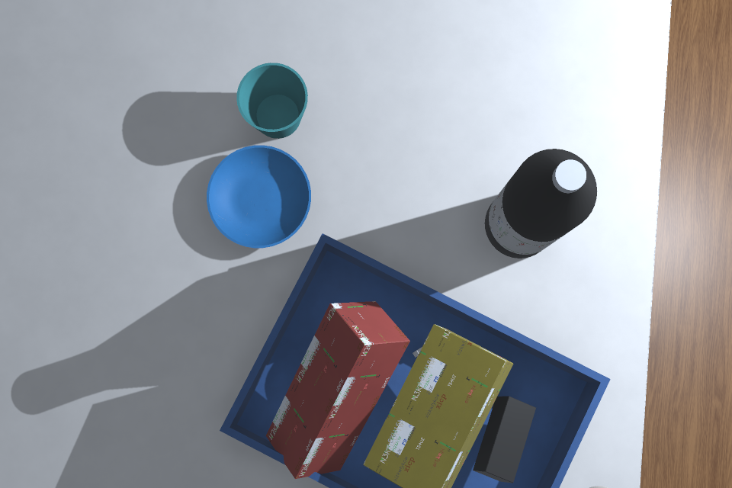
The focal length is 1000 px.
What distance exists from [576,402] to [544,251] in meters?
0.192

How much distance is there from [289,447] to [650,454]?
0.959 metres

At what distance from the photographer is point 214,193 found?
1.256 m

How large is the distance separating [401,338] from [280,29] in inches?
18.20

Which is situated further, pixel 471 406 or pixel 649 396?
pixel 649 396

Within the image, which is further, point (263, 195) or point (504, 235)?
point (263, 195)

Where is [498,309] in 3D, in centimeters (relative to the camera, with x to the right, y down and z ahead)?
(16.6, 8.2, 125.9)

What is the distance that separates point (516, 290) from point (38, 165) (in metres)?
0.628

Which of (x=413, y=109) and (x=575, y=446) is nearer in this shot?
(x=575, y=446)

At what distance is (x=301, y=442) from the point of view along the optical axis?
1134mm

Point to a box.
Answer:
(336, 387)

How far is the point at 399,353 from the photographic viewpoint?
3.617 feet

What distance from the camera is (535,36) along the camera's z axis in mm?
1307

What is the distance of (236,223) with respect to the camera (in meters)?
1.263

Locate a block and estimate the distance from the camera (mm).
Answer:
(504,439), 1159 mm

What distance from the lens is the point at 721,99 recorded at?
195.9 centimetres

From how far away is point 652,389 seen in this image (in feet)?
6.180

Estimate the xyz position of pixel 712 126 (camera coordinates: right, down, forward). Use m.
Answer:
(0.675, -0.230, 1.952)

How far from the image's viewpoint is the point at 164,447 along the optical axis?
1233 mm
